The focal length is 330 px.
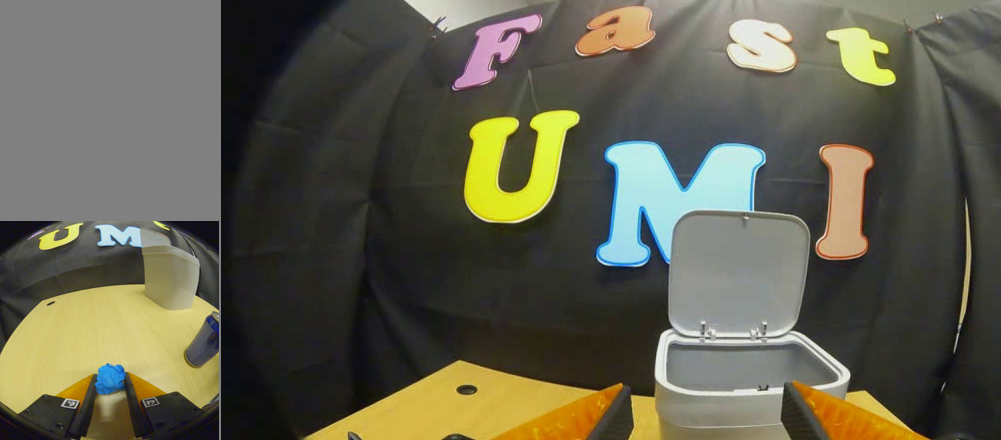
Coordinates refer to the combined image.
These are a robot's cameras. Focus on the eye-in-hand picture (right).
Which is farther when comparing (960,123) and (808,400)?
(960,123)

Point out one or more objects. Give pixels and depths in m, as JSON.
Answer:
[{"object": "lid", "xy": [739, 275], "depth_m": 0.395}]

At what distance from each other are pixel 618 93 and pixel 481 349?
81.6 centimetres

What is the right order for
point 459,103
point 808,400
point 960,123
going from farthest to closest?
1. point 459,103
2. point 960,123
3. point 808,400

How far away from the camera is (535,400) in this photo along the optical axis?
61.8 centimetres

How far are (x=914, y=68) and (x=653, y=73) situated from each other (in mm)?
781

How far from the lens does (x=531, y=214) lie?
28.24 inches

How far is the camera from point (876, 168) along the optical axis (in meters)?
0.559

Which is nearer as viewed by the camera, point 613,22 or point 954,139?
point 954,139

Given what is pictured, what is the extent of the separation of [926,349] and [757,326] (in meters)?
0.591

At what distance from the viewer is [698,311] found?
40.9cm

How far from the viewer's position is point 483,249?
75.8 cm

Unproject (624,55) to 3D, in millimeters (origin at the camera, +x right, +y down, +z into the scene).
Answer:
(0, -486, 738)

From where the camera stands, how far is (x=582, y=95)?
744 millimetres

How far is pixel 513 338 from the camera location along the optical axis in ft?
2.431

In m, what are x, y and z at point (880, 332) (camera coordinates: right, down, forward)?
(0.656, 0.313, 0.530)

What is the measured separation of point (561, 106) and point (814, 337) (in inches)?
35.06

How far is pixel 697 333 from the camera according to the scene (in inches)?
16.01
